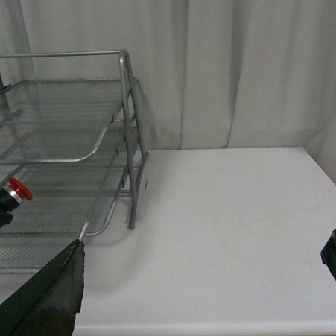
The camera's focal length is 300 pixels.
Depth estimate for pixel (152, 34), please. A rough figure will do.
~60 centimetres
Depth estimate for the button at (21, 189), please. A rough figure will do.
~37 centimetres
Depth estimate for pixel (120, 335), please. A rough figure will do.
~35 centimetres
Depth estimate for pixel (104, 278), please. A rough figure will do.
~41 centimetres
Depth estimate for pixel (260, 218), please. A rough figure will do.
~52 centimetres
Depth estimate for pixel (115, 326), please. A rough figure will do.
~35 centimetres
